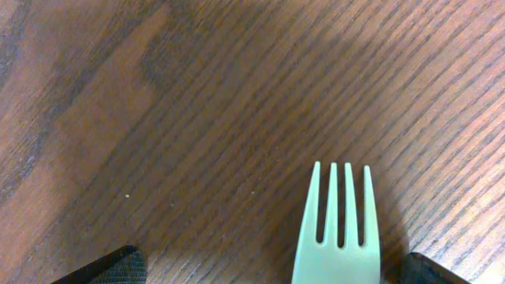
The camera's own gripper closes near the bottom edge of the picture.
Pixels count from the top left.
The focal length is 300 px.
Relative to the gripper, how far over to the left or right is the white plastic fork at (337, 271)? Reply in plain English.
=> For the fingers to line up with the white plastic fork at (337, 271), the hand should shift 0.020 metres to the right.
